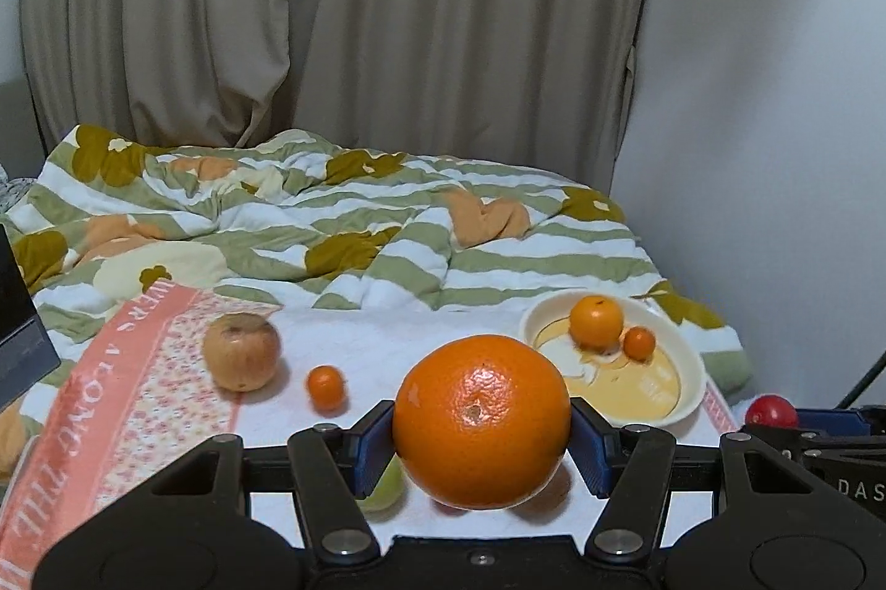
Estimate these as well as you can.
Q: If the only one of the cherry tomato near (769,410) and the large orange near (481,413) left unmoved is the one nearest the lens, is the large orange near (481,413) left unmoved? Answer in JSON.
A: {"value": "yes"}
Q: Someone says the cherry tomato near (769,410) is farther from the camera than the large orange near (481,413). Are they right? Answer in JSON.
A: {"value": "yes"}
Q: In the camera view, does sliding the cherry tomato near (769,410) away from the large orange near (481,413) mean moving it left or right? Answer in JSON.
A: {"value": "right"}
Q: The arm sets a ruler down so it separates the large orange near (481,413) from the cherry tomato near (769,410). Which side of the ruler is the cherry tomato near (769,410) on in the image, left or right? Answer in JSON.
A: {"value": "right"}
